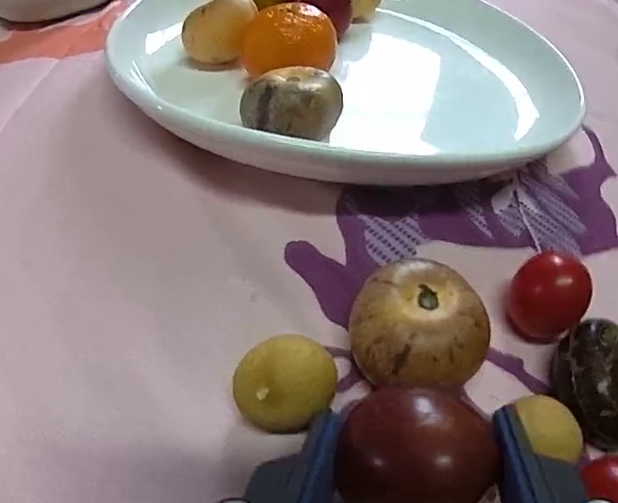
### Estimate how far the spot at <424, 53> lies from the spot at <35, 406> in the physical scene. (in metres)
0.280

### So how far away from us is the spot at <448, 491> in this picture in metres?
0.092

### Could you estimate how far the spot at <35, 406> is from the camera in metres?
0.128

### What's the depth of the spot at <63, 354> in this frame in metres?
0.141

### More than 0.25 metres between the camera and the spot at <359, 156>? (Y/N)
N.

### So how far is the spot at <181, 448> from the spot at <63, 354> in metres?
0.050

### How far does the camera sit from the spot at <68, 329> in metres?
0.147

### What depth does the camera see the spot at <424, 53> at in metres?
0.290

